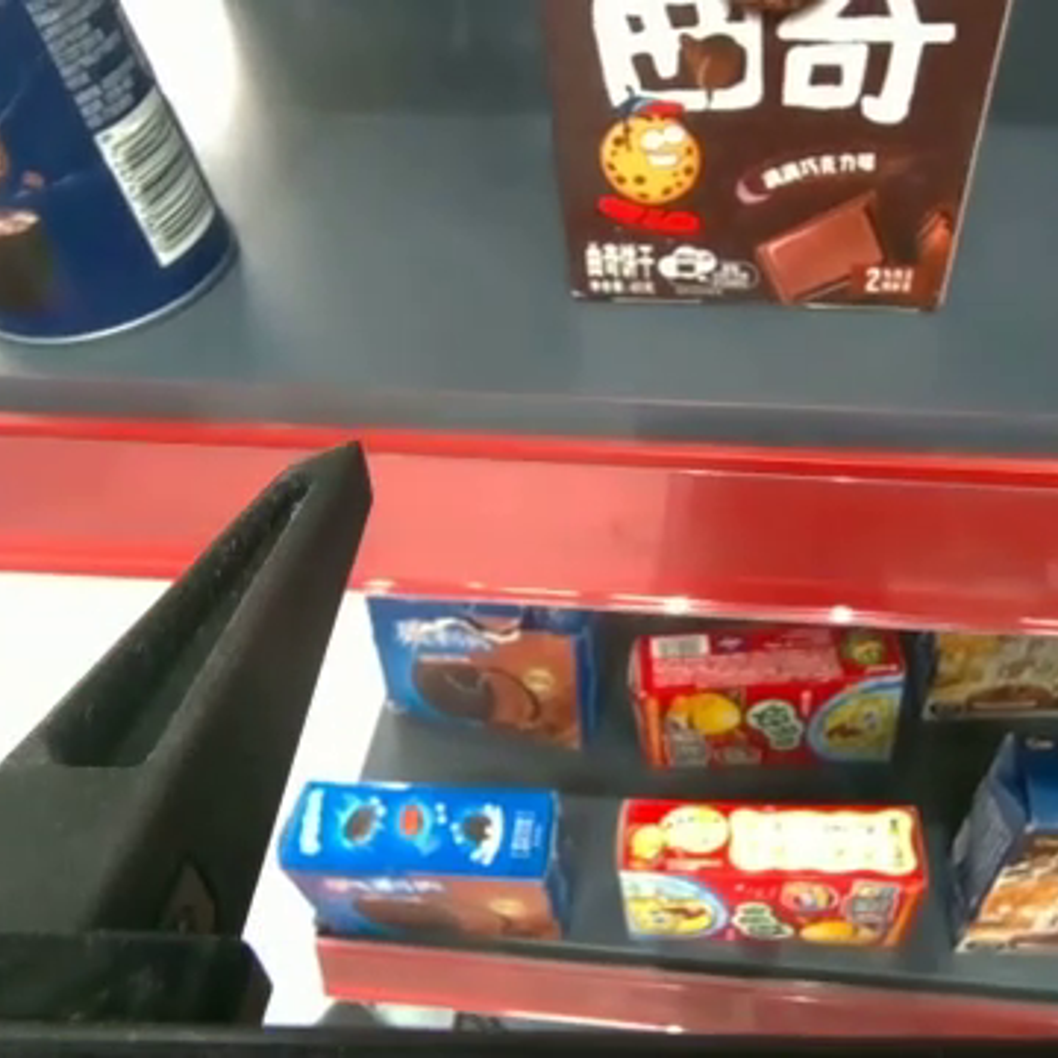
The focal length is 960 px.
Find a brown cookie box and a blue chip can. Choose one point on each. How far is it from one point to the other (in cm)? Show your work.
Brown cookie box: at (774, 148), depth ≈ 20.3 cm
Blue chip can: at (19, 163), depth ≈ 20.3 cm
Gap across the image ≈ 16.2 cm
Depth gap = 20.3 − 20.3 = 0.0 cm
Total distance = √(gap across the image² + depth gap²) = √(16.2² + 0.0²) = 16.2 cm
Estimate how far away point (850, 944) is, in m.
0.505
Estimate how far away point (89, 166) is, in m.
0.211
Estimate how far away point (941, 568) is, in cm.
21.5
